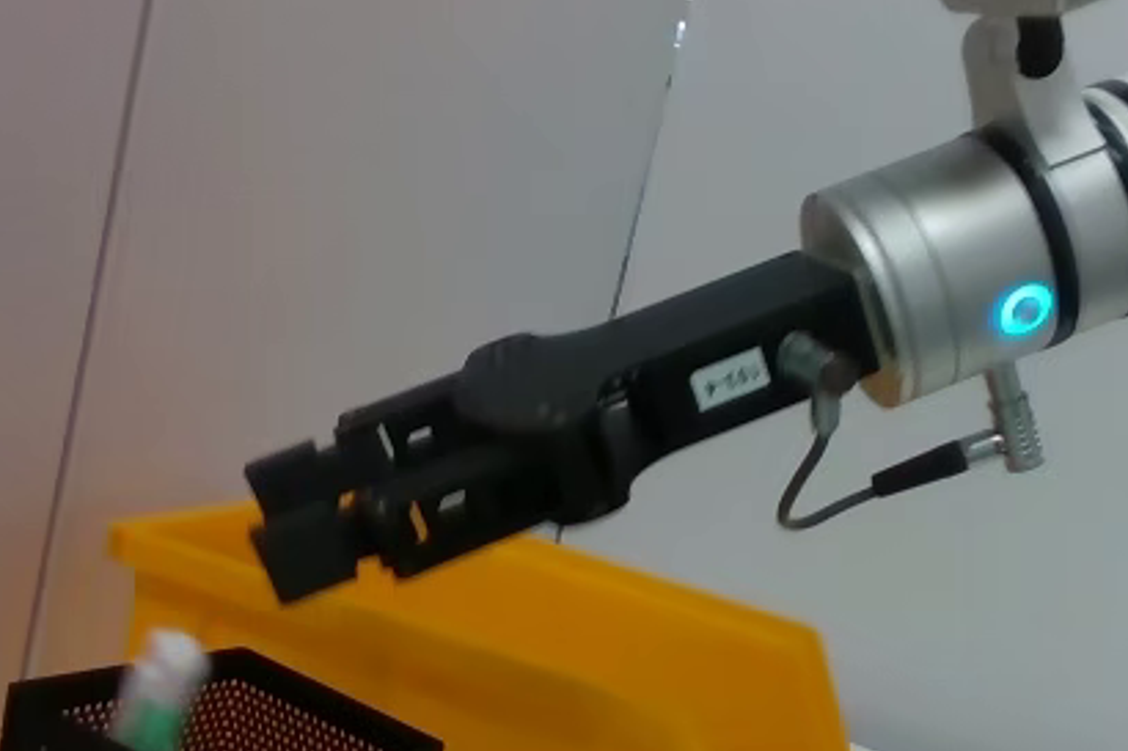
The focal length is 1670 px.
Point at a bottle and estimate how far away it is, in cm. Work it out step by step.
Location: (160, 683)
Edges: (121, 681), (191, 706)
Size in the image = sqrt((191 - 121)^2 + (706 - 681)^2) = 74 px
True size: about 1.8 cm
Distance from the camera = focal length * true size / size in the image = 1670 * 1.8 / 74 = 40.6 cm
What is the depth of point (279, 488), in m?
0.403
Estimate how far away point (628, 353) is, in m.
0.404
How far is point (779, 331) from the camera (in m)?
0.411
